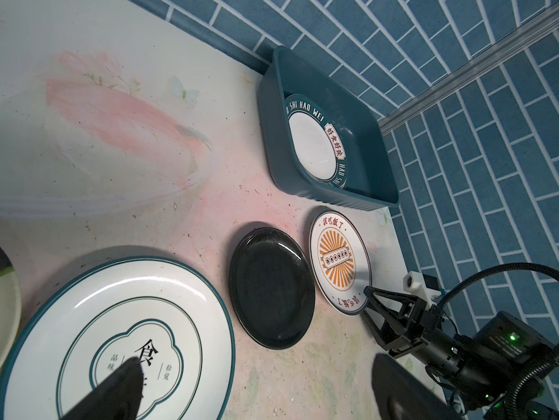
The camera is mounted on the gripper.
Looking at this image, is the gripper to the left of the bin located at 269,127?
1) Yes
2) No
1
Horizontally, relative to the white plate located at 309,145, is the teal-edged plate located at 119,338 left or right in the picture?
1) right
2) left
2
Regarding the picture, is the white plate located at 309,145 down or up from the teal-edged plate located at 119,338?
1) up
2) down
1
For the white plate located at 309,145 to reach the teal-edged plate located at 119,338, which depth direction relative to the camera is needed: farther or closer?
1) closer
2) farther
1
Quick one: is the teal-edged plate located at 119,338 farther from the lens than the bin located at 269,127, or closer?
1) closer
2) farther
1
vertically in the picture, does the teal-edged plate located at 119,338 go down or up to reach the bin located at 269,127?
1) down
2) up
2
